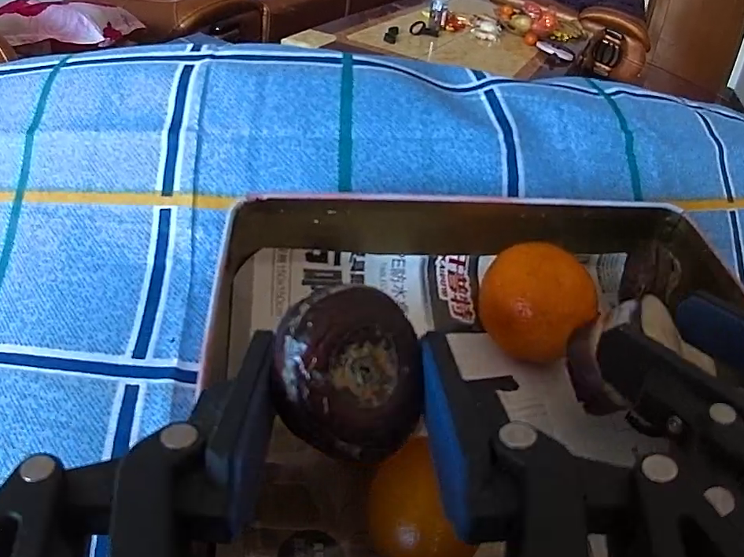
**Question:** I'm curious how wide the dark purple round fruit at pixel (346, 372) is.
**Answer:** Side to side, the width of the dark purple round fruit at pixel (346, 372) is about 3.4 cm.

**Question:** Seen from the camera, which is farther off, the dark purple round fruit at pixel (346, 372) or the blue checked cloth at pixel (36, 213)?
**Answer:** Checking the dark purple round fruit at pixel (346, 372) against the blue checked cloth at pixel (36, 213), the farther from the camera turns out to be the blue checked cloth.

